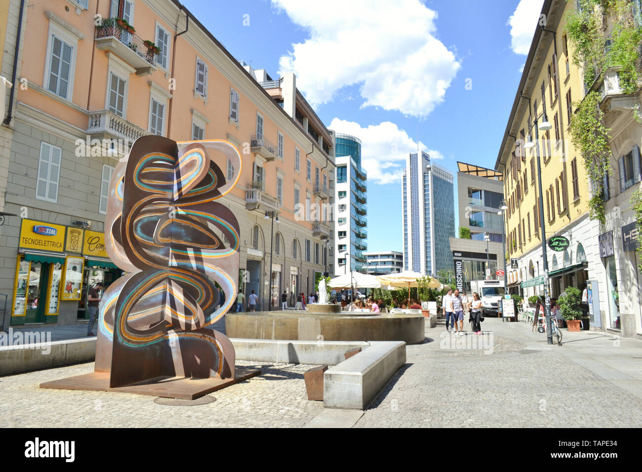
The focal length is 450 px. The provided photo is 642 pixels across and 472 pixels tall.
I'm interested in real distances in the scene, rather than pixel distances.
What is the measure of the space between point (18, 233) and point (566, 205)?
2387 centimetres

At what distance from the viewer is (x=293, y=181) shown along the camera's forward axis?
41.8m

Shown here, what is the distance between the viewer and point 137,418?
5266mm

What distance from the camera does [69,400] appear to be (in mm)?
6109

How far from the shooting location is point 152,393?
6484 millimetres

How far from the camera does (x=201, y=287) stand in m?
8.21

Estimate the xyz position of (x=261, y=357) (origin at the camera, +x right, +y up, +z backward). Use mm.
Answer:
(-1361, -2796, -10289)

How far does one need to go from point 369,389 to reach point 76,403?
395cm

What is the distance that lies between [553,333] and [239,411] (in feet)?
40.4

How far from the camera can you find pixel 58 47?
56.5ft

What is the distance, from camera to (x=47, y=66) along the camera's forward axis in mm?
16688

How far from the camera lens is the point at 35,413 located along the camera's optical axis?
17.7 ft

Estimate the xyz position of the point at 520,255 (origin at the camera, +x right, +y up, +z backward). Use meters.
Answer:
(17.51, -1.67, -39.09)

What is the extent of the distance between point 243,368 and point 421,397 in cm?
402

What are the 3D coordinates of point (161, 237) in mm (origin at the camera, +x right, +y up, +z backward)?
(-2901, -31, -8125)

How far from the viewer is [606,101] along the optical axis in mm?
14938

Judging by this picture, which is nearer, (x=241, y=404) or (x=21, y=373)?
(x=241, y=404)

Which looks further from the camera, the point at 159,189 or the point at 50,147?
the point at 50,147

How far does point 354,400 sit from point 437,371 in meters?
3.87
